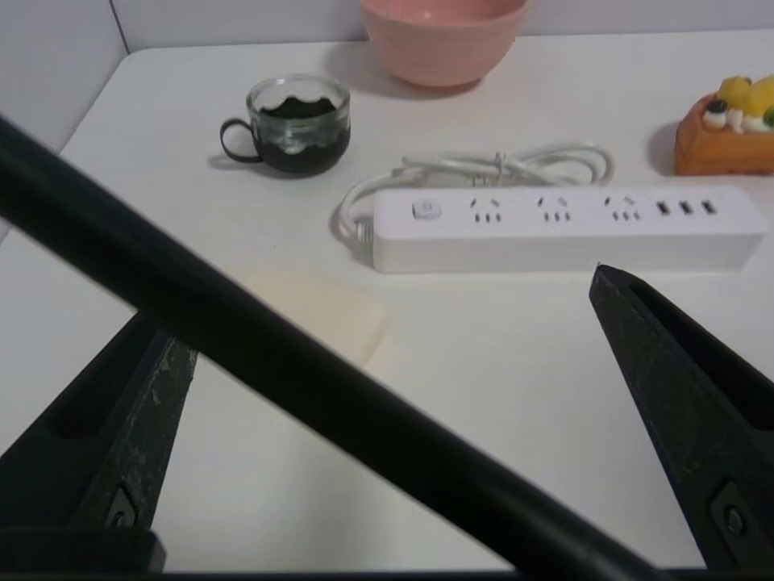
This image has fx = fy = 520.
Q: the power strip broader than 0.9 inches
A: Yes.
Q: How long is the power strip in reality? A rough figure will do.
A: 9 inches.
Q: how far away is the power strip from the camera in this shot
A rough figure will do.
A: 12 inches.
Q: Quick check: how far is the pink bowl at column 444, row 39 from the power strip at column 684, row 227? A rough figure will do.
A: 9 inches.
